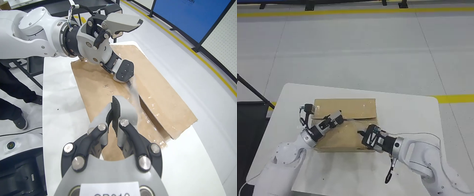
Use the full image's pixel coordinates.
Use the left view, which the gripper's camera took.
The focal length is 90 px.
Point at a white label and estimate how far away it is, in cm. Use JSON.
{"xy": [110, 189], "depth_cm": 4.9}
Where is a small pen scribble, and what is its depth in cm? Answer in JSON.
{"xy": [107, 86], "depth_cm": 23.1}
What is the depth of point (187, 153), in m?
0.322
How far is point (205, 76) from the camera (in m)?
1.364
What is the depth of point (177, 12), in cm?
166.2
